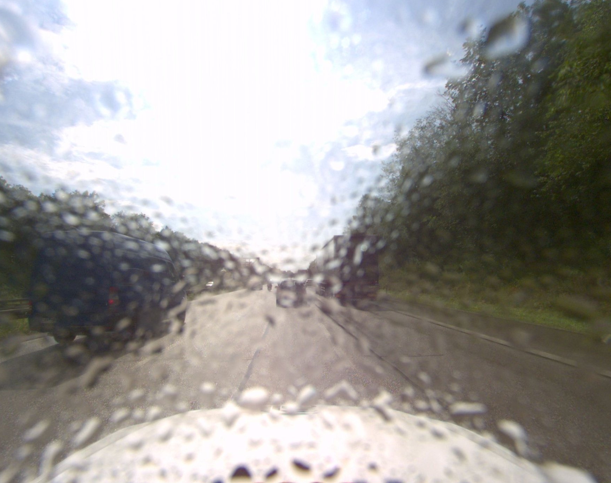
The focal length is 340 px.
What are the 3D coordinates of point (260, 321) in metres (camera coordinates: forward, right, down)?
(11.59, -1.60, 2.80)

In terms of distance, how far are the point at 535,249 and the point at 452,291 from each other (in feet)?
17.8

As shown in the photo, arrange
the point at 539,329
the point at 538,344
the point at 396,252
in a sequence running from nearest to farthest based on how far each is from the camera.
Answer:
the point at 538,344 < the point at 539,329 < the point at 396,252

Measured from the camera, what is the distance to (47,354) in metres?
6.39

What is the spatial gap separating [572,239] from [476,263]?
18.7ft

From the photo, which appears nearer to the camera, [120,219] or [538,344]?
[538,344]

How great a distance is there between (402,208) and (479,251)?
11.9 meters

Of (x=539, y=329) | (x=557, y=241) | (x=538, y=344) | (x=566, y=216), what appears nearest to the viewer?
(x=538, y=344)

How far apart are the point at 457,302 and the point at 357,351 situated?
16.5 meters

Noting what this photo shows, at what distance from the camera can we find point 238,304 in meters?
19.7

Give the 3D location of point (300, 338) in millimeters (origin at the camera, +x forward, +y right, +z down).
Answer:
(8412, -146, 2440)

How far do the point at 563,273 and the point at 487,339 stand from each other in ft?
36.1

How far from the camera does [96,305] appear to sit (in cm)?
643

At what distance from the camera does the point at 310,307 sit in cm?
1752

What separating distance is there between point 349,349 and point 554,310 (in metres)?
11.7

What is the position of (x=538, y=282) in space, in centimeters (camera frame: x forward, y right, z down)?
(1697, 1110, 204)

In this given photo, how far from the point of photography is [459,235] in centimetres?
2876

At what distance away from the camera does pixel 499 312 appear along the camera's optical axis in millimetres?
14436

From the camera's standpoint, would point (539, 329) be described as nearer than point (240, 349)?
No

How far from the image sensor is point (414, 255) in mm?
43591

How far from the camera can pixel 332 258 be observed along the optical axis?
1950 centimetres

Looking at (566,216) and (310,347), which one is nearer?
(310,347)

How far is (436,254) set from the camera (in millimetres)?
36028
